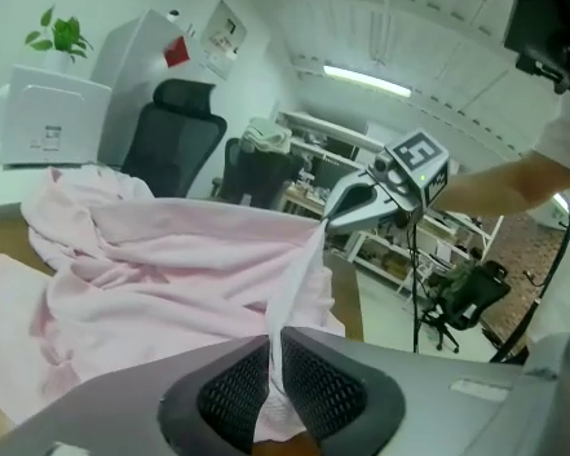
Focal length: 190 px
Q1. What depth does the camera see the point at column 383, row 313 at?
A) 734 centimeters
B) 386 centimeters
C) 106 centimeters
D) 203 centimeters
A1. D

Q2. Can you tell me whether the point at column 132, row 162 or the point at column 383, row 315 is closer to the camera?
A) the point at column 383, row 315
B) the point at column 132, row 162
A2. B

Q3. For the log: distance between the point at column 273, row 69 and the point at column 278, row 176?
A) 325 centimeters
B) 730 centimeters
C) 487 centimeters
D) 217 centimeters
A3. D

